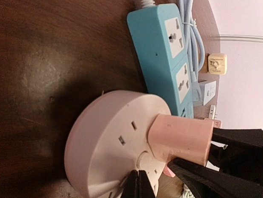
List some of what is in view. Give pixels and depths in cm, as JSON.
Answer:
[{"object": "round pale pink socket", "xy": [108, 144], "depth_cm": 7.3}, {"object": "pink plug", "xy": [182, 138], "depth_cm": 8.4}]

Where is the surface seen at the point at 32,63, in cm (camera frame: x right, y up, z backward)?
(-5.3, 1.9, -6.3)

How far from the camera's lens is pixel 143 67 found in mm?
133

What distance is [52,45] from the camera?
0.070 metres

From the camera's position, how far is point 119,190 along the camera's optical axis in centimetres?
8.3

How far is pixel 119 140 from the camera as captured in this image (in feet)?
0.260

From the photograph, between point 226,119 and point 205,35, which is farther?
point 226,119

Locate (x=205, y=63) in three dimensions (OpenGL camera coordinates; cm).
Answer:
(20.6, 9.9, -35.4)

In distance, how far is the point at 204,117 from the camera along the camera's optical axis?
0.416 metres

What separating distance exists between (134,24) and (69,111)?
8.5 centimetres

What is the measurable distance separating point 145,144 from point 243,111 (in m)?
0.788

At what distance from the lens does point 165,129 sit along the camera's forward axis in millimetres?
93

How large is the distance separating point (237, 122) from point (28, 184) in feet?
2.824

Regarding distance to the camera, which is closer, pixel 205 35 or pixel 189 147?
pixel 189 147

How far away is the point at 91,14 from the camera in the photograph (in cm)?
8.6

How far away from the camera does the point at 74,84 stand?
8.5 centimetres

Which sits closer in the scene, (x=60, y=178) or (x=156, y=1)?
(x=60, y=178)

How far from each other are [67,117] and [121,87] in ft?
0.170
